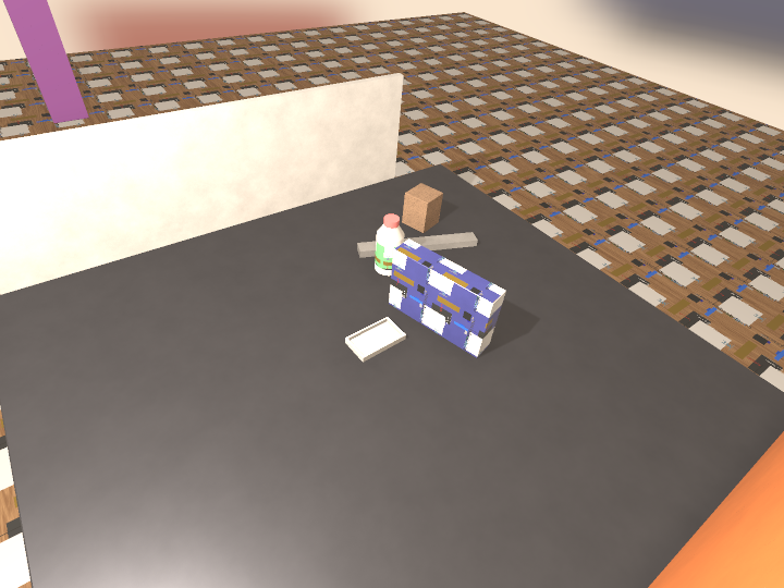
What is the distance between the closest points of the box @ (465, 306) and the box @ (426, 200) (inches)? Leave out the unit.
8.3
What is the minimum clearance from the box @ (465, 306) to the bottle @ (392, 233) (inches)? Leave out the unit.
2.1
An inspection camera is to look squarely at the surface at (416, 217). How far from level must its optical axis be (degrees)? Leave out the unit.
0
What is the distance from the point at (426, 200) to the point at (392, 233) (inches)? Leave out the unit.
6.8
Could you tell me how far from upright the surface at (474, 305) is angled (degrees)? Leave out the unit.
0
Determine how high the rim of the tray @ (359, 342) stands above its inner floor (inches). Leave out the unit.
0.3
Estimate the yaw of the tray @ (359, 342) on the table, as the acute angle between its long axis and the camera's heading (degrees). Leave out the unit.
48
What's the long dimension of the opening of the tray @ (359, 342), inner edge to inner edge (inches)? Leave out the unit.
3.4
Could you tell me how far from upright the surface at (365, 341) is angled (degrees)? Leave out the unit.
90
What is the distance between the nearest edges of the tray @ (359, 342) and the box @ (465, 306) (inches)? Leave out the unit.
1.5
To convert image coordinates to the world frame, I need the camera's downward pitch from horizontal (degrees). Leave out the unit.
43
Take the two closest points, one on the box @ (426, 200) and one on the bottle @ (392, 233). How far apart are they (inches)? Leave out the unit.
4.9
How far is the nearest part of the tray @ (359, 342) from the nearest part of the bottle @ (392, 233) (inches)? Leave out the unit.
5.0
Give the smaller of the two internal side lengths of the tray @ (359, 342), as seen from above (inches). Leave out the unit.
1.9
